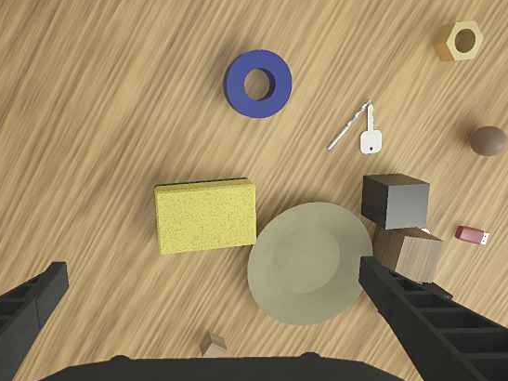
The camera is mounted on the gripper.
What's the left-right, up-down, front-back correction to get the jaws on the roll of tape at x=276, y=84 (m)? Reply in plain English.

To get to the roll of tape: 0.064 meters right, 0.058 meters up and 0.251 meters forward.

which way to nudge the arm for the drill bit, left or right
Tell me briefly.

Right, that's it.

Sideways move to line up with the sponge at x=205, y=215, please. Answer in m. Tell me briefly.

It comes to 0.006 meters left.

How far is the cube at x=408, y=252 from my fingertips (m)? Tell me briefly.

About 0.336 meters straight-line.

Camera-to-block at x=213, y=346 range (m)? Tell me briefly.

It's 0.411 meters away.

